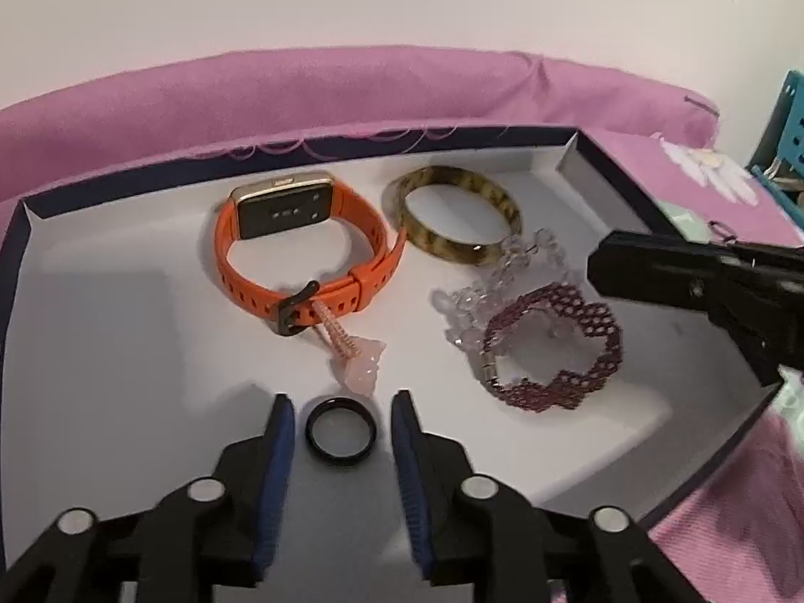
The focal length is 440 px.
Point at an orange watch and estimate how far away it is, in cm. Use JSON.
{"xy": [294, 201], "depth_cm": 17.4}
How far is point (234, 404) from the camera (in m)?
0.136
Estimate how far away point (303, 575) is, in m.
0.105
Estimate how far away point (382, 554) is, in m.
0.110
